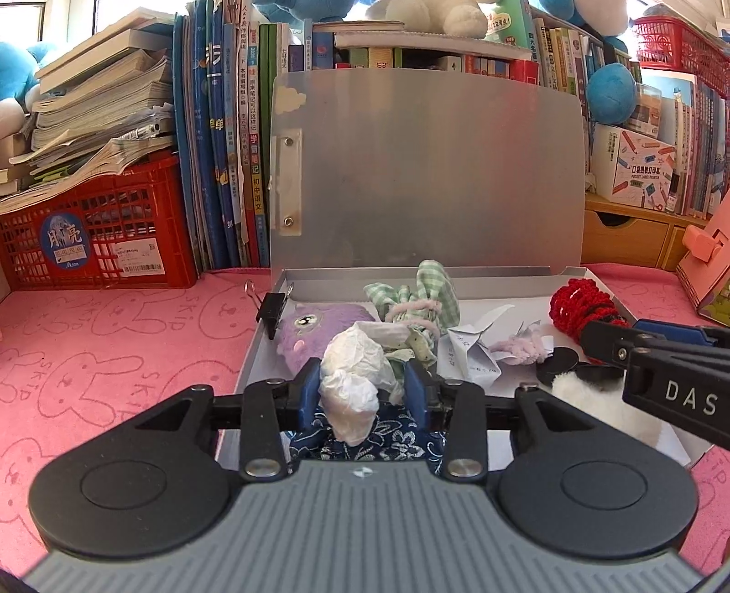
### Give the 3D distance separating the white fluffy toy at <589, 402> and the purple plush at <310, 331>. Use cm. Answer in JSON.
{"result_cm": 17.0}

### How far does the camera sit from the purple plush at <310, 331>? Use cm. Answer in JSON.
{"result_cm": 20.9}

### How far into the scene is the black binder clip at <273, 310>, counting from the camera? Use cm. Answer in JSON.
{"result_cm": 23.3}

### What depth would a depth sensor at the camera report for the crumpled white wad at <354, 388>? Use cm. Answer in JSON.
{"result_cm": 12.4}

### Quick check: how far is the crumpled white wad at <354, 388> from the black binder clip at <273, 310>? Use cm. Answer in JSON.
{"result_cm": 12.7}

